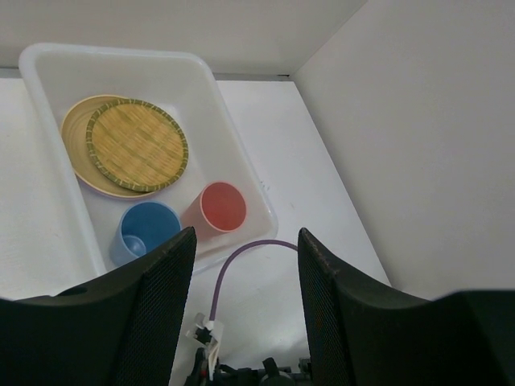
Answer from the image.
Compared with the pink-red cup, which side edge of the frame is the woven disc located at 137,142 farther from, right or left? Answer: Right.
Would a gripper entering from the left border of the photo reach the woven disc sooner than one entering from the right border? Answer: Yes.
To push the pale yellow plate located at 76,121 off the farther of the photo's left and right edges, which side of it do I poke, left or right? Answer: Left.
